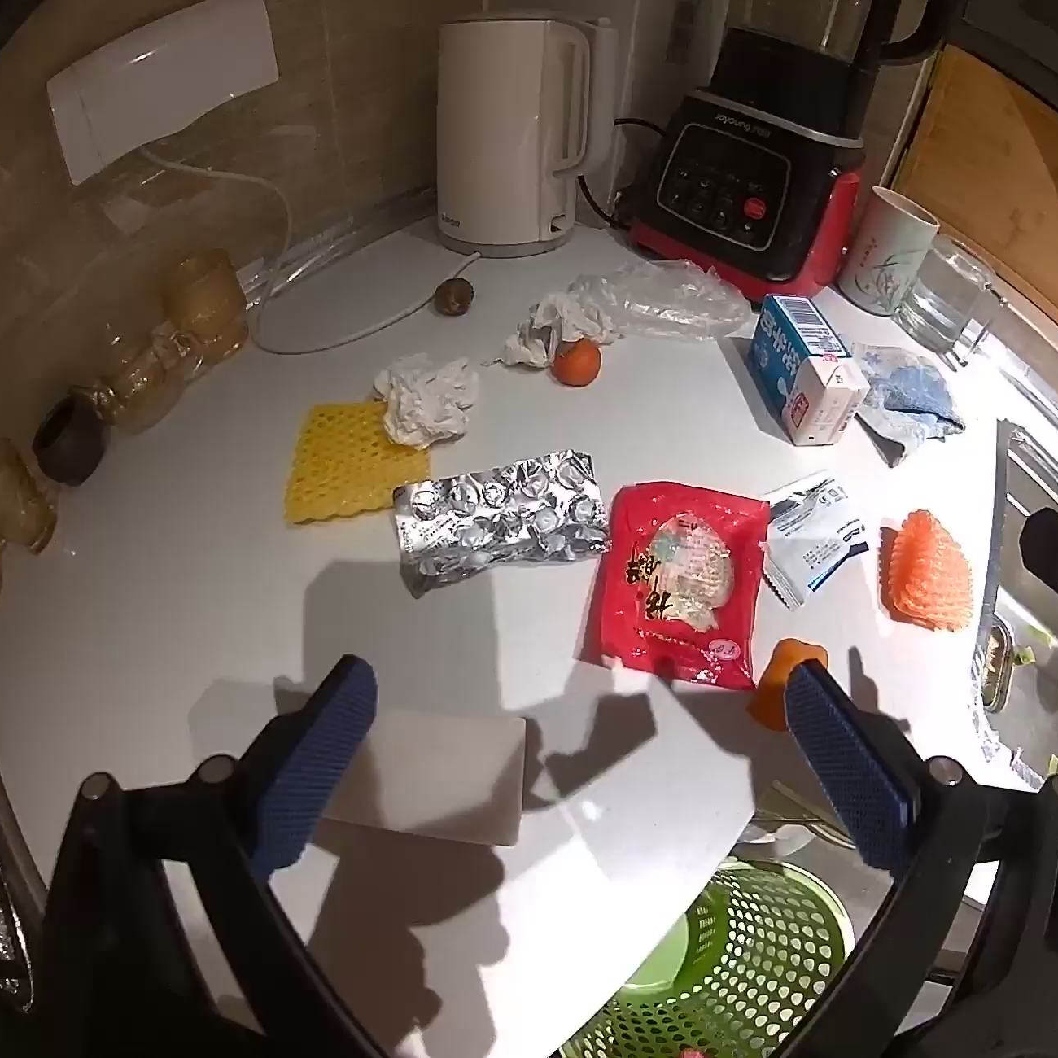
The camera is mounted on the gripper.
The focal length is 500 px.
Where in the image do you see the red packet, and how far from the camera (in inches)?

(678, 587), 10.8 inches

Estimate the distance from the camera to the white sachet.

Approximately 11.3 inches.

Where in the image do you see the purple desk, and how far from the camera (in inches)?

I don't see the purple desk anywhere in the frame.

